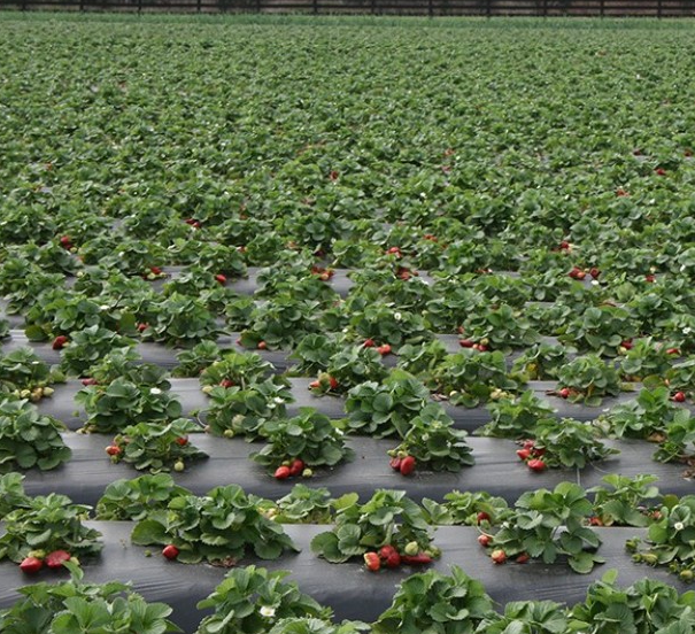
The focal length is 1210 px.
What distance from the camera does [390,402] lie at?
5825mm

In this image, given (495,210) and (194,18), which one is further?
(194,18)

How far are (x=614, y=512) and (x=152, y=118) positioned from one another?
42.9ft

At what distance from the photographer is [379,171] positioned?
1316 cm

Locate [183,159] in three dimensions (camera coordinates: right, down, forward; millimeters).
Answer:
(-1841, -1771, 13564)

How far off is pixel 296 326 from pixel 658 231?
3.78 metres

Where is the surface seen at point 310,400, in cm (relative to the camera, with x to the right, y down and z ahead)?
(-20, 44, 643)

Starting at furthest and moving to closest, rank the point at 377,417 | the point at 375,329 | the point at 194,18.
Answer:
the point at 194,18 > the point at 375,329 > the point at 377,417

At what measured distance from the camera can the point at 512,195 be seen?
11363 millimetres

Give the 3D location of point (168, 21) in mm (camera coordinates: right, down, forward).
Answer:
(-6490, -10715, 43843)

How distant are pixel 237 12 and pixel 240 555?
44918 millimetres

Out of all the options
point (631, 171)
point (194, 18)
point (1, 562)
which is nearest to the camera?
point (1, 562)

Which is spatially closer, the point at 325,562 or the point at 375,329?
the point at 325,562

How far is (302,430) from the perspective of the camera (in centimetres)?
552

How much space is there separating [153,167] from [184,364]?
21.6ft

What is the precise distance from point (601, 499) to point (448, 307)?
2749mm

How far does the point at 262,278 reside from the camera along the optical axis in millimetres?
8362

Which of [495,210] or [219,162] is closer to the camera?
[495,210]

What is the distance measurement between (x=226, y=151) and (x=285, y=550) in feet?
32.0

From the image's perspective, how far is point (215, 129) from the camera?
1556 centimetres

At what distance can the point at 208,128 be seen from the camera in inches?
622

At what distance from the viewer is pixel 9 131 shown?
15.0 metres

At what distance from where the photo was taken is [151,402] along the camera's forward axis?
19.3 ft
